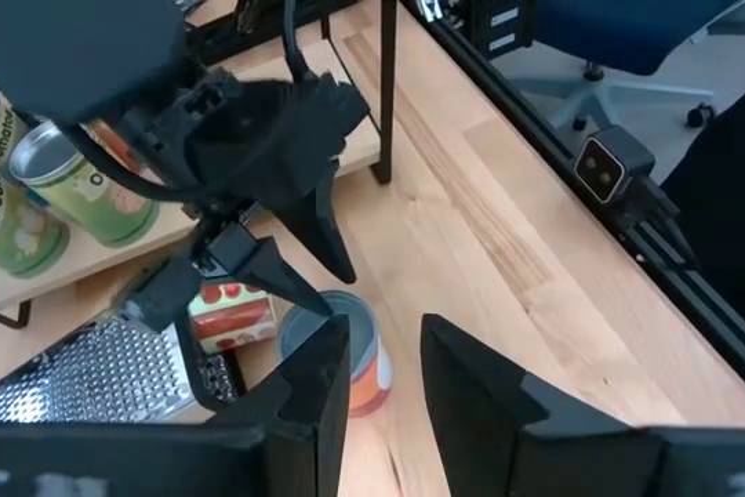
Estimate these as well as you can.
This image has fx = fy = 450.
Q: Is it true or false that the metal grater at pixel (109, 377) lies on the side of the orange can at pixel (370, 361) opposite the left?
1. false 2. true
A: 1
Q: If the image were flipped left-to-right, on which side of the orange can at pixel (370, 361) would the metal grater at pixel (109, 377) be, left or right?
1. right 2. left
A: 1
